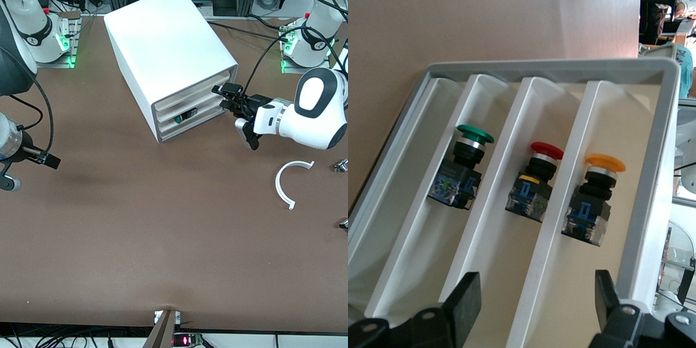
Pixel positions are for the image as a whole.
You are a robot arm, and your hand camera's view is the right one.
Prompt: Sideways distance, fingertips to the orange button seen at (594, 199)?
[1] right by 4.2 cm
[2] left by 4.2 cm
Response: 1

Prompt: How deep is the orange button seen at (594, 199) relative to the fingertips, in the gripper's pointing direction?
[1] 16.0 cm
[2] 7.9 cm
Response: 2

